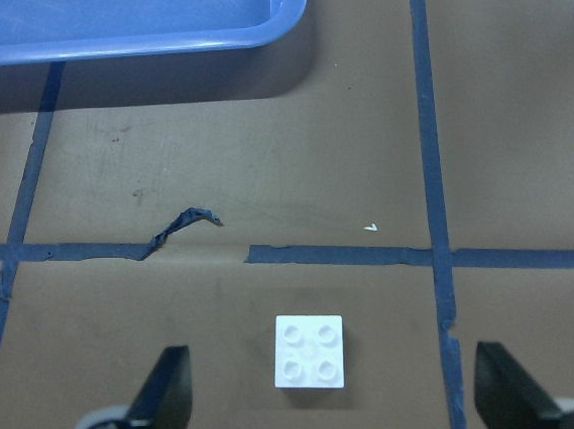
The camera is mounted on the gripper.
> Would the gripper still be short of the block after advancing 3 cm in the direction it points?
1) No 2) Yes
2
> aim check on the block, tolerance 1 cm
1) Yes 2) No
2
